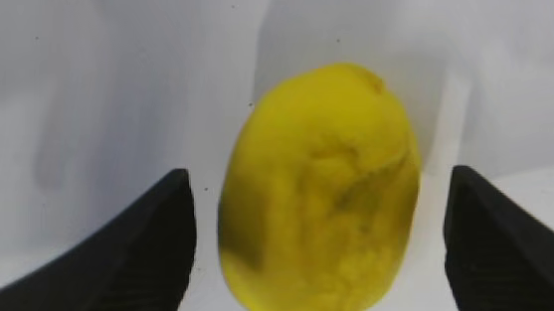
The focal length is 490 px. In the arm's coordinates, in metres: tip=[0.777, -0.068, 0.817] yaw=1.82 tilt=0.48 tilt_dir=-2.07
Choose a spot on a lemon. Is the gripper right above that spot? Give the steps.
Lemon: pixel (318, 196)
Where the gripper would land: (315, 200)
Error right in the picture ≈ 0.003 m
Error up in the picture ≈ 0.004 m
Picture right, in the arm's axes = (cos(yaw), sin(yaw)) = (cos(1.82), sin(1.82)) = (-0.247, 0.969)
Picture up, in the arm's axes = (-sin(yaw), cos(yaw)) = (-0.969, -0.247)
Move = error right * picture right + error up * picture up = 0.003 * (-0.247, 0.969) + 0.004 * (-0.969, -0.247) = (-0.005, 0.002) m
New position = tip + move = (0.777, -0.068) + (-0.005, 0.002) = (0.772, -0.066) m
Length of the move = sqrt((-0.005)^2 + 0.002^2) = 0.005 m
Lined up (within 0.02 m)? 0.005 < 0.02, so yes
